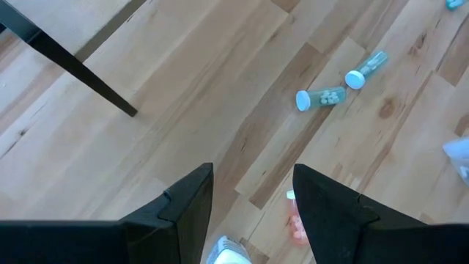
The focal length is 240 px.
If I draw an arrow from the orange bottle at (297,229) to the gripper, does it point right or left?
Left.
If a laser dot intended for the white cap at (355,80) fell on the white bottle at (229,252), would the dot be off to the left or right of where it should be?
Left.
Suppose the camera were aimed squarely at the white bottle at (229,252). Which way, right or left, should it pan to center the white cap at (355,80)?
Right.
